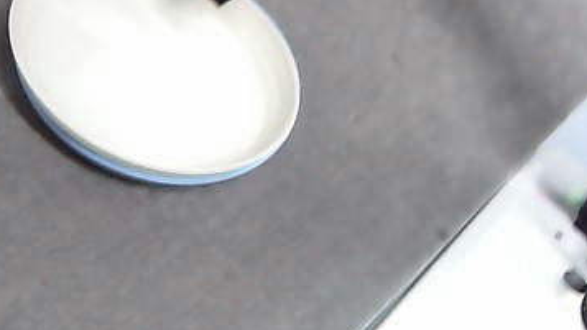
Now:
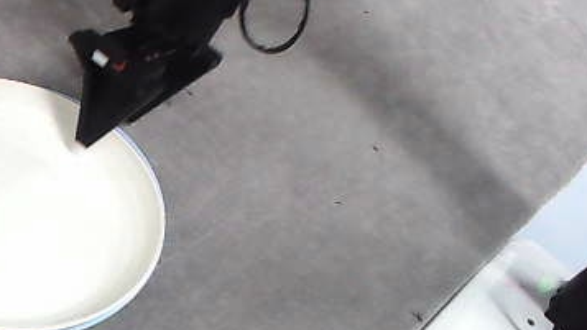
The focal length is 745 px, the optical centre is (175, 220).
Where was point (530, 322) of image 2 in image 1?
[559, 234]
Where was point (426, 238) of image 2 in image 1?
[450, 152]
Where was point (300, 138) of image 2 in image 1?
[315, 52]
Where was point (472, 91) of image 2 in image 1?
out of view
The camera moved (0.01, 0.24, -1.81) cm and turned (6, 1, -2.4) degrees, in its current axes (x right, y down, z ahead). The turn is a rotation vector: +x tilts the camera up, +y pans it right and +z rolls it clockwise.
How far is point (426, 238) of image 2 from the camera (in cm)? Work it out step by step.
In image 1: (450, 152)
Lens distortion: small
Corrected for the turn = (450, 152) rotated by (-6, -1, 2.4) degrees = (435, 242)
Disparity in x = 435 - 426 = 9 px, too small to triangulate
Depth by eye ≈ 58.9 cm
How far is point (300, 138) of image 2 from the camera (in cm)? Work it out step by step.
In image 1: (315, 52)
Lens distortion: small
Corrected for the turn = (315, 52) rotated by (-6, -1, 2.4) degrees = (304, 138)
Disparity in x = 304 - 300 = 4 px, too small to triangulate
Depth by eye ≈ 61.3 cm
